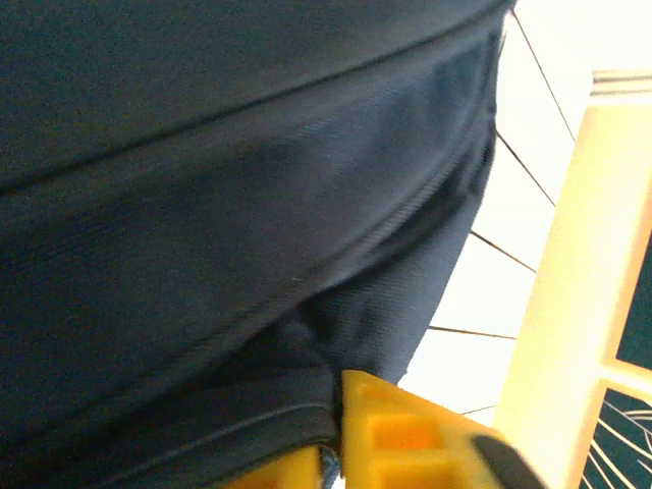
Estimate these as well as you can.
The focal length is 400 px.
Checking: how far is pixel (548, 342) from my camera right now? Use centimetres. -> 61.2 cm
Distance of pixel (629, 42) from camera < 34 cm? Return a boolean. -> false
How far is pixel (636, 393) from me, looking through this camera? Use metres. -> 0.541 m
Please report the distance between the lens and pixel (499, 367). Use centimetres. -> 54.8 cm
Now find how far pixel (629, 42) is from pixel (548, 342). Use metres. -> 0.435 m
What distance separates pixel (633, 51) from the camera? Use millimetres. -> 559 mm
